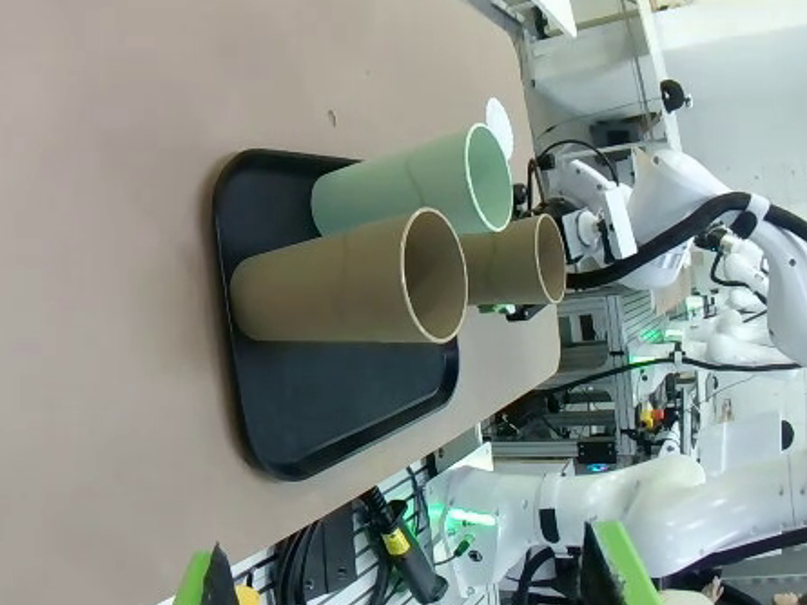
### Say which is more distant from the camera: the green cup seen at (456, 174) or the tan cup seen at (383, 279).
The green cup

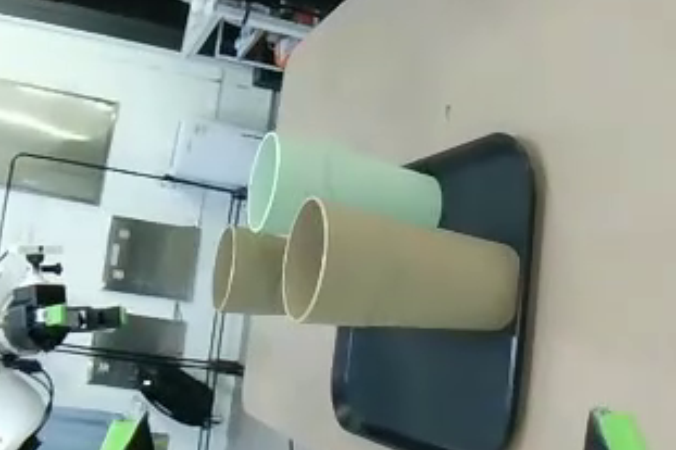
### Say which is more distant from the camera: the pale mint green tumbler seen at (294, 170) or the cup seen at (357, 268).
The pale mint green tumbler

